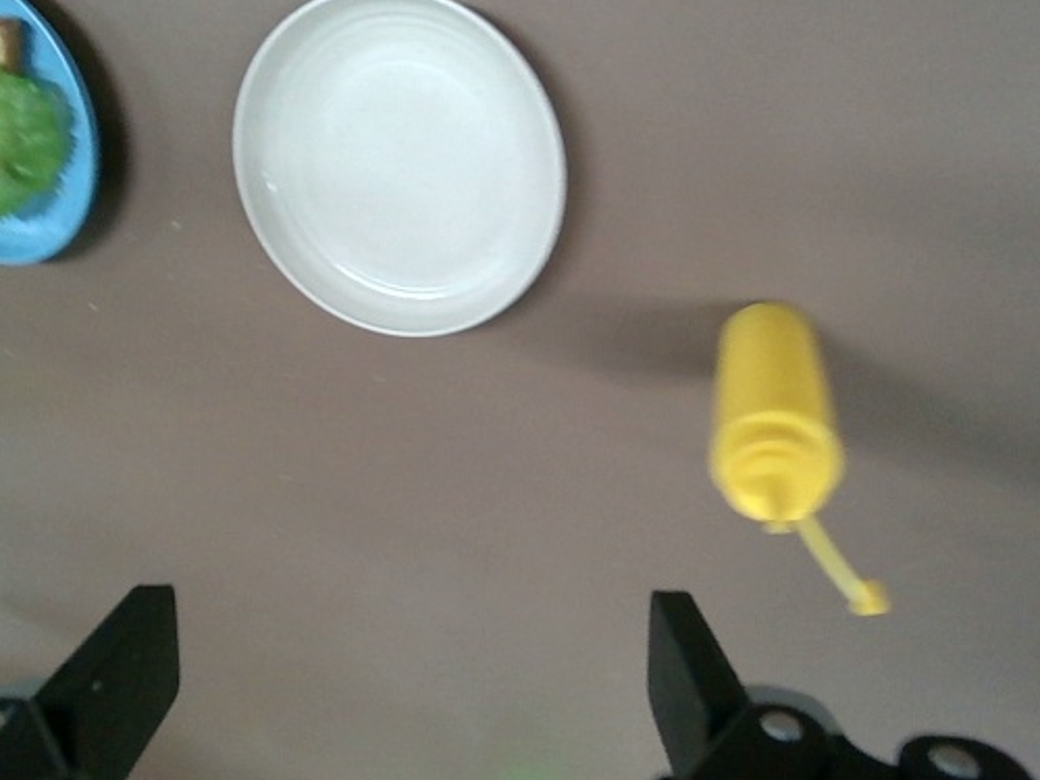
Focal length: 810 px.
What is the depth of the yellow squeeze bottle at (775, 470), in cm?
31.9
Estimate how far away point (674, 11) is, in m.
0.399
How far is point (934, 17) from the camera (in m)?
0.366
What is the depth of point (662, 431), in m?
0.487
